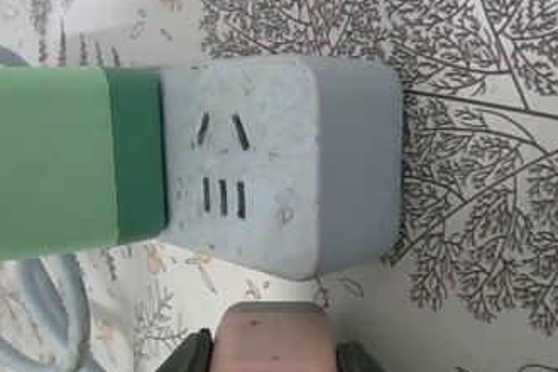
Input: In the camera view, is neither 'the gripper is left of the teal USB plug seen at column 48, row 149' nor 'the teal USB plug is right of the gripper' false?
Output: No.
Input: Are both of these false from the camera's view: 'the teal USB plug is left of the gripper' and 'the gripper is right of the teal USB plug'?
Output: No.
